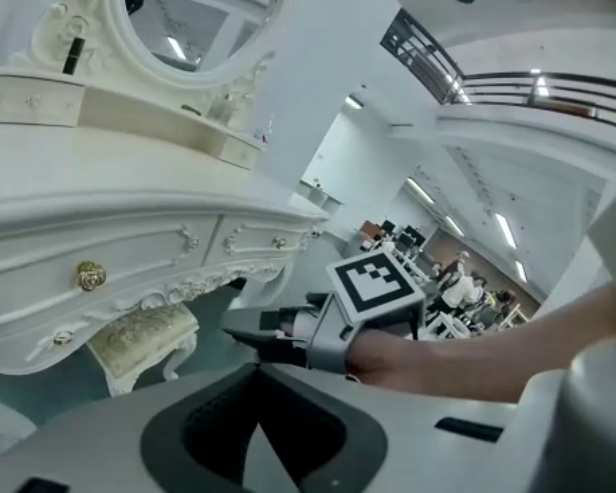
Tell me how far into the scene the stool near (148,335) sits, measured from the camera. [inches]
13.5
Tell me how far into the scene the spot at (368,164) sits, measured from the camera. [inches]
161.5
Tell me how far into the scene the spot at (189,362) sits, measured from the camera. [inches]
27.1
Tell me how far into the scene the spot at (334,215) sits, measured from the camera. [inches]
174.4
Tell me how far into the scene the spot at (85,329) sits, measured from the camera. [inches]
6.2
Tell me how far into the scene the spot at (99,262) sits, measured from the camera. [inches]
6.0
